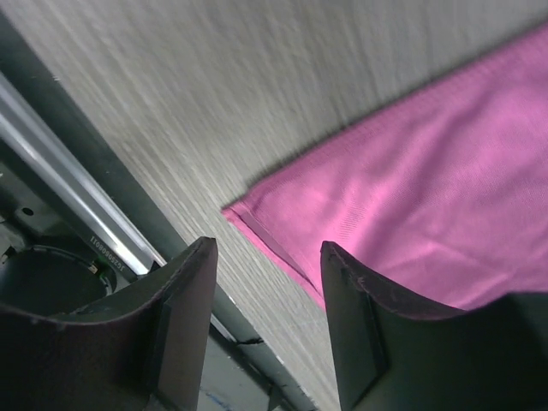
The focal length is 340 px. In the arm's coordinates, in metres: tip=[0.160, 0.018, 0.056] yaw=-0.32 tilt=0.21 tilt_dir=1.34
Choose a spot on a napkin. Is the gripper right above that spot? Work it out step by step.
Napkin: at (410, 197)
Spot straight below the gripper: (269, 186)
Error right in the picture ≈ 0.079 m
Error up in the picture ≈ -0.004 m
Picture right, in the arm's axes = (cos(yaw), sin(yaw)) = (cos(-0.32), sin(-0.32)) = (0.949, -0.315)
Picture up, in the arm's axes = (-sin(yaw), cos(yaw)) = (0.315, 0.949)
Move = error right × picture right + error up × picture up = 0.079 × (0.949, -0.315) + (-0.004) × (0.315, 0.949) = (0.074, -0.029) m
New position = tip + move = (0.160, 0.018) + (0.074, -0.029) = (0.234, -0.011) m
Length of the move = √(0.074² + (-0.029)²) = 0.079 m
Lined up (within 0.02 m)? 0.079 ≥ 0.02, so no
